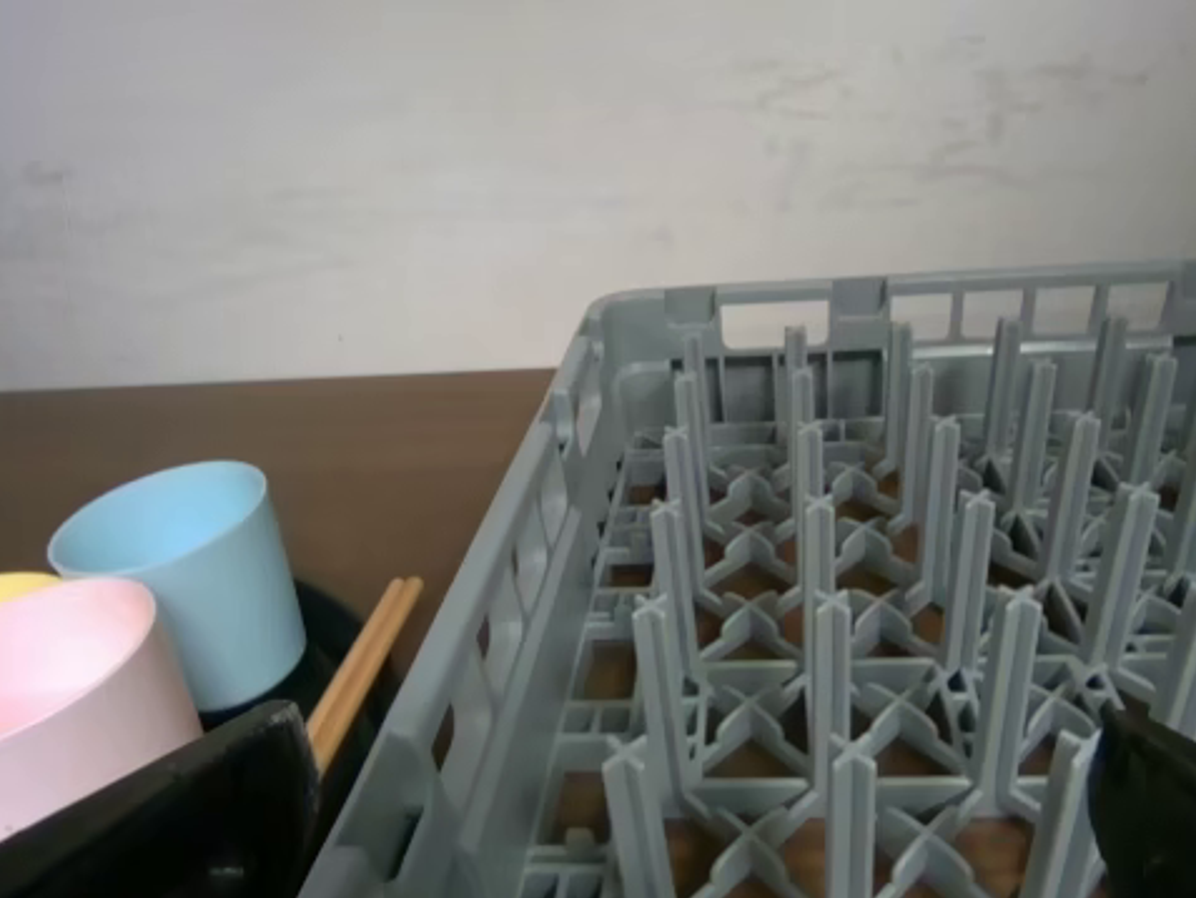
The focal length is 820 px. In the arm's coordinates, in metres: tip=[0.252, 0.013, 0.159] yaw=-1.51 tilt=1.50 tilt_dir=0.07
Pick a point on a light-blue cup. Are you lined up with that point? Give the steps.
Light-blue cup: pixel (206, 555)
Where the gripper would land if it went straight down: below the image
Error right in the image ≈ -0.192 m
Error up in the image ≈ 0.177 m
Image right, in the arm's axes = (cos(yaw), sin(yaw)) = (cos(-1.51), sin(-1.51)) = (0.061, -0.998)
Image up, in the arm's axes = (-sin(yaw), cos(yaw)) = (0.998, 0.061)
Move = error right × image right + error up × image up = -0.192 × (0.061, -0.998) + 0.177 × (0.998, 0.061) = (0.165, 0.202) m
Target = tip + move = (0.252, 0.013) + (0.165, 0.202) = (0.417, 0.215) m
Distance to move = √(0.165² + 0.202²) = 0.261 m
Lined up (within 0.02 m)? 0.261 ≥ 0.02, so no
